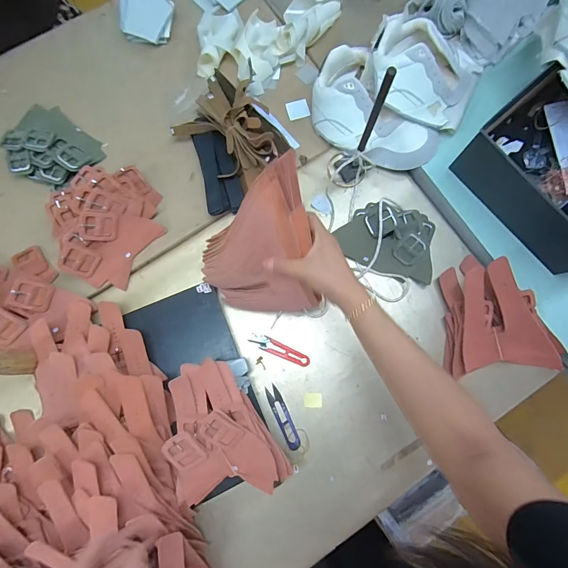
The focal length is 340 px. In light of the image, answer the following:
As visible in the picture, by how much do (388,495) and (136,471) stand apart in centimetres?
36.0

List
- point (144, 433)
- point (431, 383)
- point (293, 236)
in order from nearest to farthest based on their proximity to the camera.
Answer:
point (431, 383), point (293, 236), point (144, 433)

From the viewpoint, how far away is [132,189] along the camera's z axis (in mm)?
553

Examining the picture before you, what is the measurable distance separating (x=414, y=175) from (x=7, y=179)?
71.3 centimetres

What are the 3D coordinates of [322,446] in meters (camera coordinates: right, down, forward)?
(0.059, 0.249, 0.519)

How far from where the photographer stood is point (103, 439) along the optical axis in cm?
43.8

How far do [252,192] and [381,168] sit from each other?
0.953ft

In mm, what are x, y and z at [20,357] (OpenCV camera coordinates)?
(-371, 103, 476)

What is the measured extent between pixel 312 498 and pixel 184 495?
185 mm

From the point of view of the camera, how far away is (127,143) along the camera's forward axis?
2.052 ft

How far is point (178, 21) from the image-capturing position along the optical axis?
666 millimetres

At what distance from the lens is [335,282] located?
409 mm

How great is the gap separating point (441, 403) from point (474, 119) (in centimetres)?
49.5

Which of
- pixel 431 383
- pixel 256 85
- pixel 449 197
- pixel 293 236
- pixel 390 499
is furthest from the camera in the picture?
pixel 256 85

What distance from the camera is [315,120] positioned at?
606 mm

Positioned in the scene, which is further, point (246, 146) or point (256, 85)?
point (256, 85)

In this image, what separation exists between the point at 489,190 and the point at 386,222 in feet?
0.546

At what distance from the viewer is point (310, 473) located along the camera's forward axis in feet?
1.671

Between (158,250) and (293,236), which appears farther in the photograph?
(158,250)

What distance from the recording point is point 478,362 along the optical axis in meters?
0.514

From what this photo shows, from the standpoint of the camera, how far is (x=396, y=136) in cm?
56.9

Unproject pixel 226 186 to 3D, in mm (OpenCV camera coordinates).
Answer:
(-98, -166, 578)

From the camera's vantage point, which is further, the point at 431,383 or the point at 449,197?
the point at 449,197
